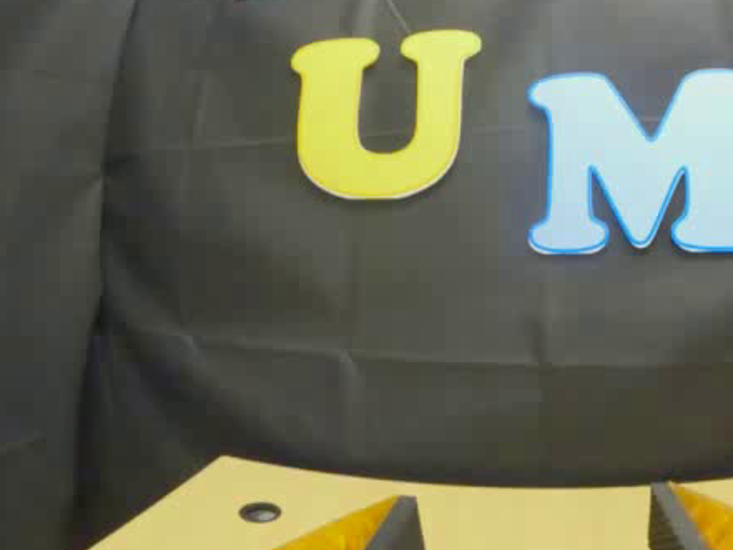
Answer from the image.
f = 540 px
Any idea how far the wooden desktop at (526, 542) is from the black cloth wall at (526, 344)? Tell me briefly.

I'd say 360 millimeters.

Has the wooden desktop at (526, 542) got more than 300 millimeters of space between it and the camera? Return a boolean.

true

what depth is pixel (195, 384) at
Tell me briefly.

Depth: 995 millimeters.

Depth-wise, which is further back, the black cloth wall at (526, 344) or pixel (243, 359)? Tell me briefly.

My answer is pixel (243, 359).

From this vantage point, how far off is pixel (210, 168)? Tell me briefly.

It's roughly 983 millimeters from the lens.

